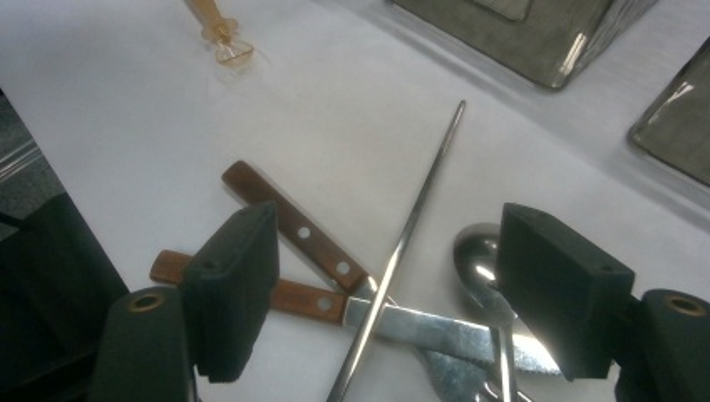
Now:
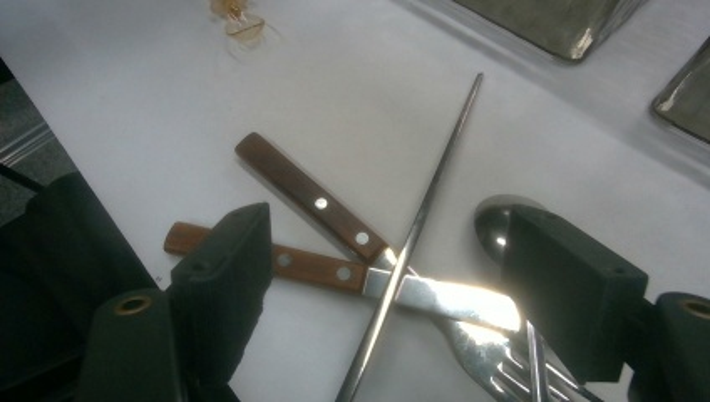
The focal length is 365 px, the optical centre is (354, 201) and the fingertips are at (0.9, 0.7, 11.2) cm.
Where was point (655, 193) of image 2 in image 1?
[631, 222]
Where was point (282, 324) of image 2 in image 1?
[266, 352]
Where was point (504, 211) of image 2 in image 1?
[484, 240]
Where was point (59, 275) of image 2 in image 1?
[48, 297]
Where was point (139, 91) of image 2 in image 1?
[130, 117]
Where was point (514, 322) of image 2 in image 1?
[490, 352]
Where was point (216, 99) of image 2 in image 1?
[205, 126]
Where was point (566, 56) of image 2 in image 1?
[547, 84]
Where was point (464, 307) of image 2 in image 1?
[442, 336]
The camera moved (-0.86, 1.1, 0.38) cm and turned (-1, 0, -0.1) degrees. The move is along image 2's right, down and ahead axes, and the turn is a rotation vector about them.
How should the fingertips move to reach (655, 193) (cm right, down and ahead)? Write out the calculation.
Match in image 1: (631, 222)
Lens distortion: small
Corrected for the turn = (631, 222) rotated by (1, 0, 0.1) degrees = (631, 216)
Shift in x = 631 - 655 = -24 px
Pixels from centre = 631 - 354 = 277 px
Depth = (focal length * move right - pixels from centre * move ahead) / shift = (365 * (-0.86) - 277 * 0.38) / (-24) = (-313.9 - 105.26) / (-24) = -419.16 / (-24) = 17.5 cm
Right of the camera ~ 14.6 cm
Down from the camera ~ -0.4 cm
From the fingertips = (right, down, depth) - fingertips = (14.6, -0.4, 17.5) - (0.9, 0.7, 11.2) = (13.7, -1.1, 6.3) cm
Would the fingertips close on that exact spot? no
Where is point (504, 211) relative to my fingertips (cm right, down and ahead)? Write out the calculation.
Match in image 1: (484, 240)
Lens distortion: small
Corrected for the turn = (484, 240) rotated by (1, 0, 0.1) degrees = (484, 234)
Shift in y = 234 - 211 = 23 px
Pixels from centre = 234 - 201 = 33 px
Depth = (focal length * move down - pixels from centre * move ahead) / shift = (365 * 1.1 - 33 * 0.38) / 23 = (401.5 - 12.54) / 23 = 388.96 / 23 = 16.9 cm
Right of the camera = (x - centre x) * depth / focal length = (504 - 354) * 16.9 / 365 = 6.9 cm
Down from the camera = (y - centre y) * depth / focal length = (211 - 201) * 16.9 / 365 = 0.5 cm
From the fingertips = (right, down, depth) - fingertips = (6.9, 0.5, 16.9) - (0.9, 0.7, 11.2) = (6.0, -0.2, 5.7) cm
Would the fingertips close on that exact spot? no
